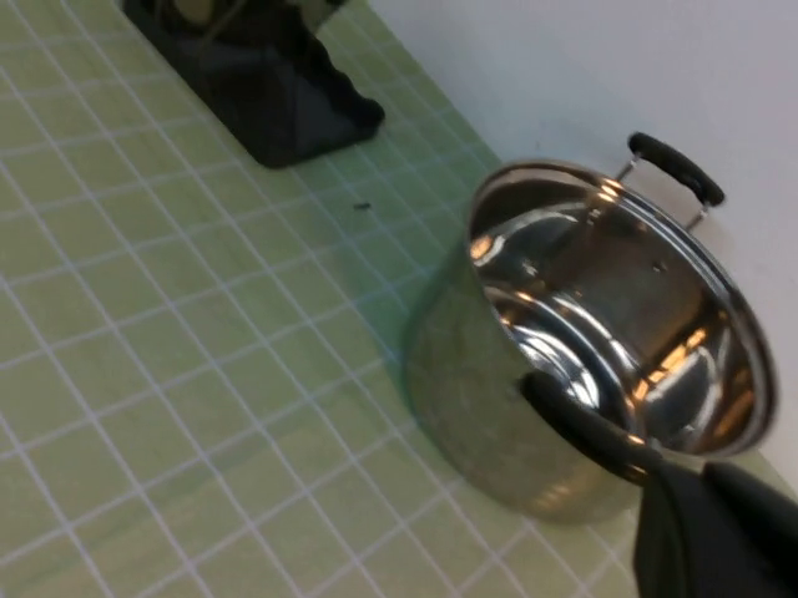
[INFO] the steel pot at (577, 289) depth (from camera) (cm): 58
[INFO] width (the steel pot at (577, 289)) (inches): 10
